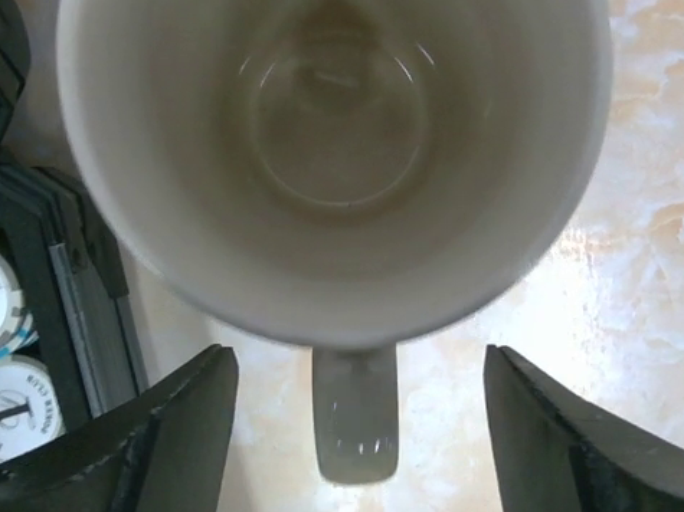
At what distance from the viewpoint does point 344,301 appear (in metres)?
0.12

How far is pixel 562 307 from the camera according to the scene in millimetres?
252

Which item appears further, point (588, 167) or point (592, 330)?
point (592, 330)

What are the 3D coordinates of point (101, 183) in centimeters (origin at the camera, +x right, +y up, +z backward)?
(-3.9, 1.2, -10.3)

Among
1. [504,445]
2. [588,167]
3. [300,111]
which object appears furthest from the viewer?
[300,111]

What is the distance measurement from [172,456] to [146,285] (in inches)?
6.35

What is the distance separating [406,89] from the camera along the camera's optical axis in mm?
224

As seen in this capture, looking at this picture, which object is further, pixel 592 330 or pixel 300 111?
pixel 592 330

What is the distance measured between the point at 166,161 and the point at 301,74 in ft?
0.36

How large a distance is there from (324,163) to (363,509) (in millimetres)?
149

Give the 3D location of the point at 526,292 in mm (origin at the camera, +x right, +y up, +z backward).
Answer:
(75, -15, -251)

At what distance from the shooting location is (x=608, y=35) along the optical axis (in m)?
0.10

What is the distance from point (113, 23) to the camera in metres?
0.11

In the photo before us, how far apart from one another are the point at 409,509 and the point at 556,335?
0.323ft

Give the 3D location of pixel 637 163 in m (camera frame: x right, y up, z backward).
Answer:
(0.117, 0.037, -0.243)

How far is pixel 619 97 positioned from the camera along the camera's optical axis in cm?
24.0

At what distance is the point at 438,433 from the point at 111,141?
197mm

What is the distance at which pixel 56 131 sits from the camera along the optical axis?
239 millimetres

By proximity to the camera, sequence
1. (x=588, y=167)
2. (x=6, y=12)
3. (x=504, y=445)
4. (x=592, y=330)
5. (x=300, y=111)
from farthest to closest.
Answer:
1. (x=592, y=330)
2. (x=300, y=111)
3. (x=6, y=12)
4. (x=504, y=445)
5. (x=588, y=167)

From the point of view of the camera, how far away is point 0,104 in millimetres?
179

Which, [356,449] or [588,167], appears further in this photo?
[356,449]

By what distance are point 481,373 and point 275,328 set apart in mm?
167

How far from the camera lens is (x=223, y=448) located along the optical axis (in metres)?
0.13
